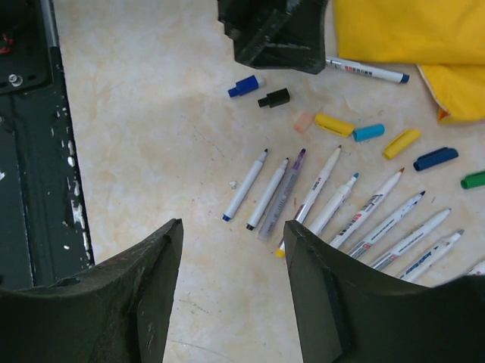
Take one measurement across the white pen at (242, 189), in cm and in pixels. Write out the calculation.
Physical span ≈ 8.7 cm
Endpoints: (225, 220), (266, 149)
Span in pixels = √((266 − 225)² + (220 − 149)²) = 82 px
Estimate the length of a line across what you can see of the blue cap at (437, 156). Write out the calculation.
Physical span ≈ 4.3 cm
Endpoints: (414, 165), (455, 150)
Span in pixels = √((455 − 414)² + (165 − 150)²) = 44 px
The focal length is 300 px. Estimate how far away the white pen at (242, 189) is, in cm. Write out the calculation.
Distance from the camera = focal length × physical span / span in pixels = 300 × 8.7 / 82 = 31.8 cm
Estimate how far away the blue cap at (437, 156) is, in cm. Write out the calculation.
Distance from the camera = focal length × physical span / span in pixels = 300 × 4.3 / 44 = 29.3 cm
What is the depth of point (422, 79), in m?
0.321
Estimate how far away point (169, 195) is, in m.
0.321
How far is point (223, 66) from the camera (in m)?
0.339
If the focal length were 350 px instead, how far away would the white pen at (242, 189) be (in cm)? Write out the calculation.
Distance from the camera = focal length × physical span / span in pixels = 350 × 8.7 / 82 = 37.1 cm
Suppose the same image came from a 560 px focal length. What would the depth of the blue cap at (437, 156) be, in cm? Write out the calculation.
Distance from the camera = focal length × physical span / span in pixels = 560 × 4.3 / 44 = 54.7 cm
